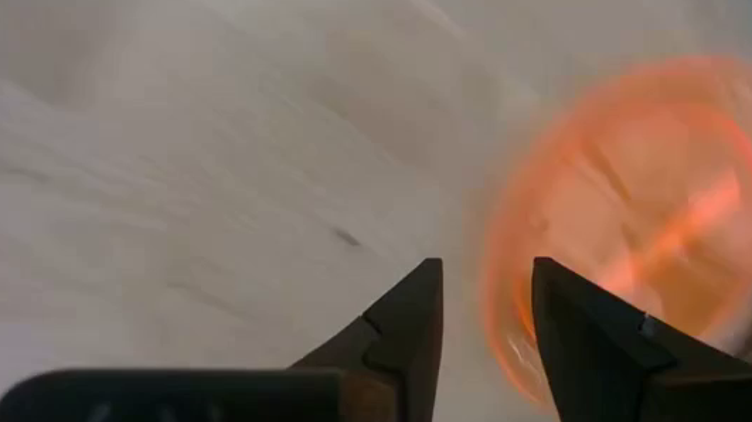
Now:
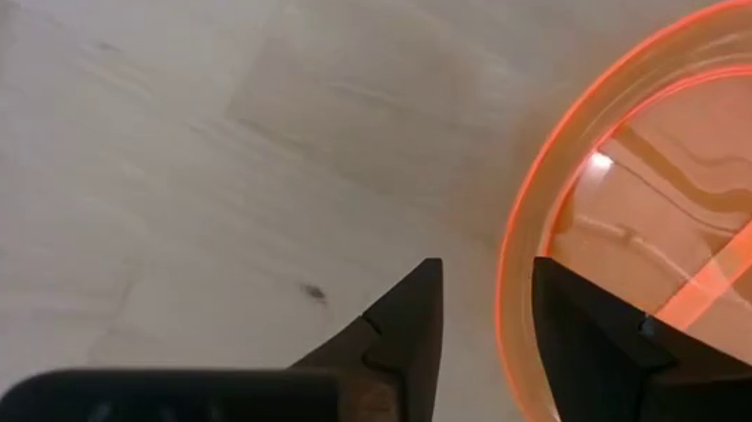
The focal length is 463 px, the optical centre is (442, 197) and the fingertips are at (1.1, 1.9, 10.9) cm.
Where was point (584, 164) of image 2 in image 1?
[560, 168]
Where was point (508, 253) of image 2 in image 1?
[498, 229]
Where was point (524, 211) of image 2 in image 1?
[515, 199]
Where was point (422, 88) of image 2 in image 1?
[459, 95]
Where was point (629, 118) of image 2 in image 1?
[596, 136]
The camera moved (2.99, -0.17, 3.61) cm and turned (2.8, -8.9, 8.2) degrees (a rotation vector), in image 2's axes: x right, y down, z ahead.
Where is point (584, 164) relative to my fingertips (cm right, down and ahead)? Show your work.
Same point in image 1: (560, 168)
Lens distortion: small
With the camera's turn undone = (560, 168) rotated by (-2.8, 8.9, -8.2) degrees = (636, 167)
Parallax in x = 636 - 584 = 52 px
Pixels from centre = 636 - 442 = 194 px
Depth = (focal length * move right - pixels from centre * move ahead) / parallax = (463 * 2.99 - 194 * 3.61) / 52 = (1384.37 - 700.34) / 52 = 684.03 / 52 = 13.2 cm
Right of the camera = (x - centre x) * depth / focal length = (584 - 442) * 13.2 / 463 = 4.0 cm
Down from the camera = (y - centre y) * depth / focal length = (164 - 197) * 13.2 / 463 = -0.9 cm
Offset = (right, down, depth) - fingertips = (4.0, -0.9, 13.2) - (1.1, 1.9, 10.9) = (2.9, -2.8, 2.3) cm
Between the fingers? no
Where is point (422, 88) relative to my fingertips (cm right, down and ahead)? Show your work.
Same point in image 1: (459, 95)
Lens distortion: small
With the camera's turn undone = (459, 95) rotated by (-2.8, 8.9, -8.2) degrees = (518, 111)
Parallax in x = 518 - 422 = 96 px
Pixels from centre = 518 - 442 = 76 px
Depth = (focal length * move right - pixels from centre * move ahead) / parallax = (463 * 2.99 - 76 * 3.61) / 96 = (1384.37 - 274.36) / 96 = 1110.01 / 96 = 11.6 cm
Right of the camera = (x - centre x) * depth / focal length = (422 - 442) * 11.6 / 463 = -0.5 cm
Down from the camera = (y - centre y) * depth / focal length = (88 - 197) * 11.6 / 463 = -2.7 cm
Offset = (right, down, depth) - fingertips = (-0.5, -2.7, 11.6) - (1.1, 1.9, 10.9) = (-1.6, -4.6, 0.7) cm
Between the fingers? no
